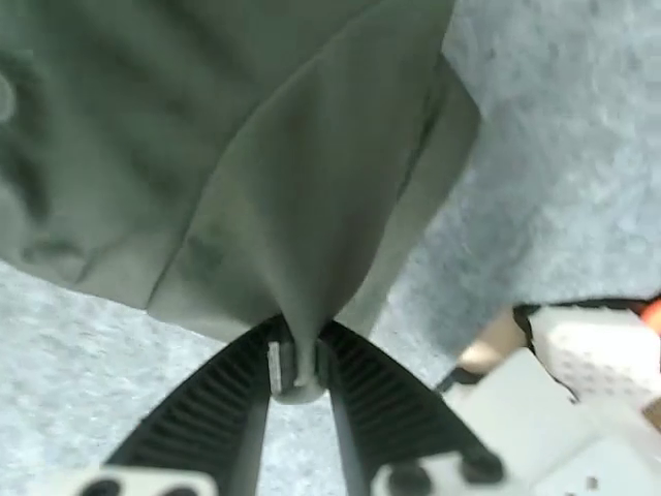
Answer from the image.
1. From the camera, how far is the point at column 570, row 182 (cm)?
18.4 centimeters.
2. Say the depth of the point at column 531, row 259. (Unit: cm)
19.9 centimeters.
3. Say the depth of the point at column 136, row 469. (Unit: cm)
7.8 centimeters.
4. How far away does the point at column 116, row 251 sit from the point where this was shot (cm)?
15.7 centimeters.
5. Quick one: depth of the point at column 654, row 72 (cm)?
16.7 centimeters.
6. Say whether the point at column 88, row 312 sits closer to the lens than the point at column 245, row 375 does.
No.
